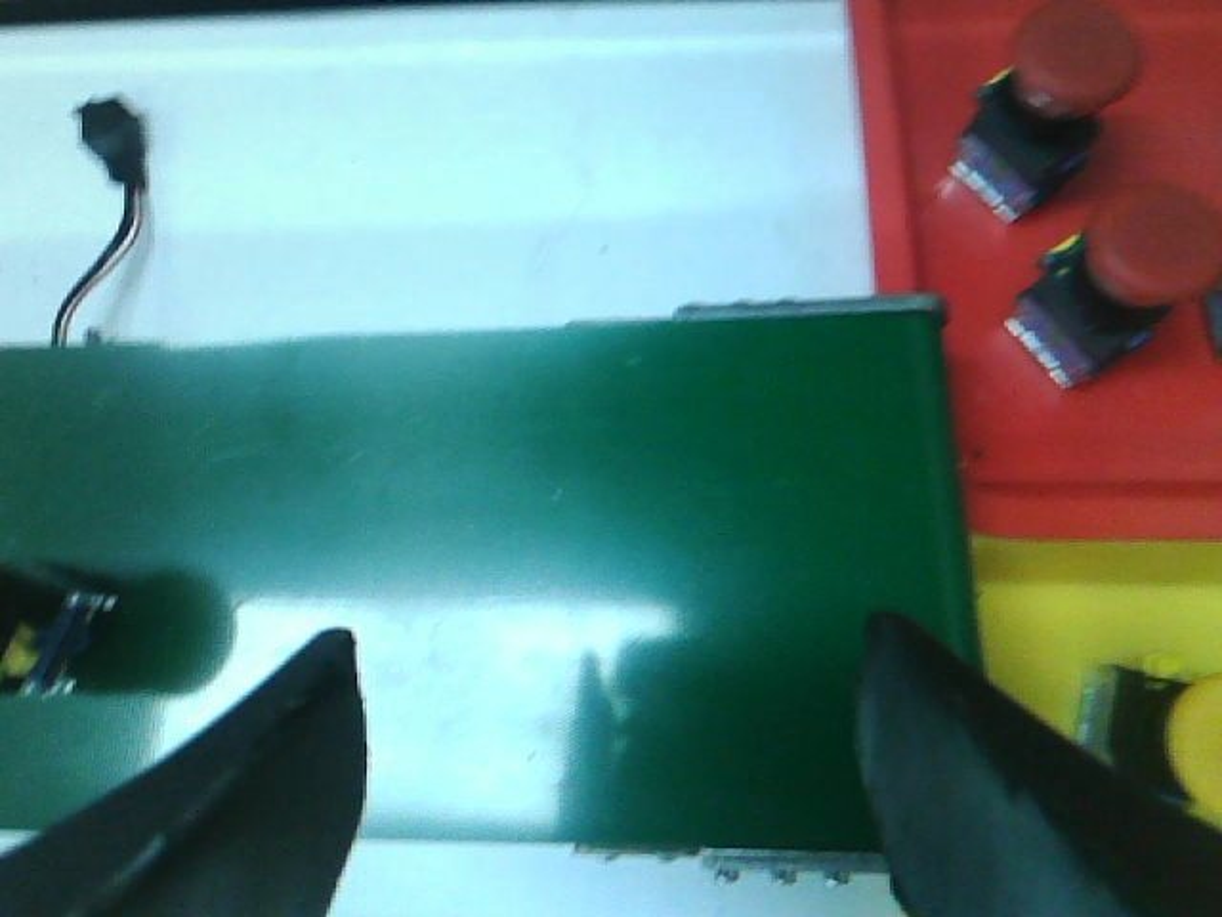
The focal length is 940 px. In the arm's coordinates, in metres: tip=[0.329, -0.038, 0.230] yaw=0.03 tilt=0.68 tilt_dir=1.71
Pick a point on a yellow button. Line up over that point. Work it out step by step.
Yellow button: pixel (1194, 726)
Going straight down, the gripper lands at: (677, 720)
Error right in the image ≈ 0.126 m
Error up in the image ≈ -0.005 m
Image right, in the arm's axes = (cos(yaw), sin(yaw)) = (cos(0.03), sin(0.03)) = (1.000, 0.030)
Image up, in the arm's axes = (-sin(yaw), cos(yaw)) = (-0.030, 1.000)
Move = error right * image right + error up * image up = 0.126 * (1.000, 0.030) + (-0.005) * (-0.030, 1.000) = (0.126, -0.001) m
New position = tip + move = (0.329, -0.038) + (0.126, -0.001) = (0.455, -0.039) m
Distance to move = sqrt(0.126^2 + (-0.001)^2) = 0.126 m
Lined up before moving (within 0.02 m)? 0.126 >= 0.02, so no
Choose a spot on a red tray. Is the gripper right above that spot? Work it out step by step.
Red tray: pixel (1114, 457)
Going straight down, the gripper lands at: (677, 720)
Error right in the image ≈ 0.149 m
Error up in the image ≈ 0.084 m
Image right, in the arm's axes = (cos(yaw), sin(yaw)) = (cos(0.03), sin(0.03)) = (1.000, 0.030)
Image up, in the arm's axes = (-sin(yaw), cos(yaw)) = (-0.030, 1.000)
Move = error right * image right + error up * image up = 0.149 * (1.000, 0.030) + 0.084 * (-0.030, 1.000) = (0.146, 0.088) m
New position = tip + move = (0.329, -0.038) + (0.146, 0.088) = (0.475, 0.050) m
Distance to move = sqrt(0.146^2 + 0.088^2) = 0.170 m
Lined up (within 0.02 m)? 0.170 >= 0.02, so no
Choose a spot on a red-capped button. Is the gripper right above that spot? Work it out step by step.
Red-capped button: pixel (1075, 48)
Going straight down, the gripper lands at: (677, 720)
Error right in the image ≈ 0.128 m
Error up in the image ≈ 0.190 m
Image right, in the arm's axes = (cos(yaw), sin(yaw)) = (cos(0.03), sin(0.03)) = (1.000, 0.030)
Image up, in the arm's axes = (-sin(yaw), cos(yaw)) = (-0.030, 1.000)
Move = error right * image right + error up * image up = 0.128 * (1.000, 0.030) + 0.190 * (-0.030, 1.000) = (0.122, 0.194) m
New position = tip + move = (0.329, -0.038) + (0.122, 0.194) = (0.451, 0.156) m
Distance to move = sqrt(0.122^2 + 0.194^2) = 0.229 m
Lined up (within 0.02 m)? 0.229 >= 0.02, so no
